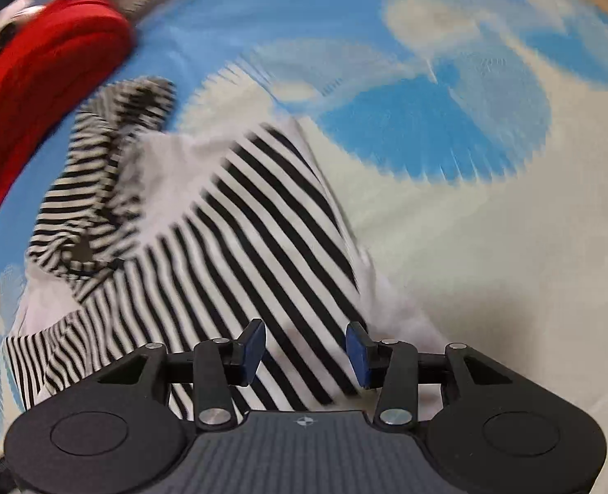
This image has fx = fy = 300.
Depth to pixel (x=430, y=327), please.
From the look of it, pixel (x=430, y=327) is 17.2 centimeters from the camera.
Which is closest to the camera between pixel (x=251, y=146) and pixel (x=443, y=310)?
In this photo, of pixel (x=251, y=146) and pixel (x=443, y=310), the one closer to the camera is pixel (x=443, y=310).
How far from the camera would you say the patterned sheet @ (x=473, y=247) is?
From where the picture was taken, the patterned sheet @ (x=473, y=247) is about 18.6 centimeters away.
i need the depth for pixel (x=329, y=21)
The camera is separated from pixel (x=329, y=21) by 32.9 centimeters.
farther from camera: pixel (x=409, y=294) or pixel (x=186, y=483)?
Of pixel (x=409, y=294) and pixel (x=186, y=483), the more remote from the camera is pixel (x=409, y=294).
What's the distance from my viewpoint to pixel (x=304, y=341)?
The distance from the camera to pixel (x=304, y=341) is 18.7 centimeters.
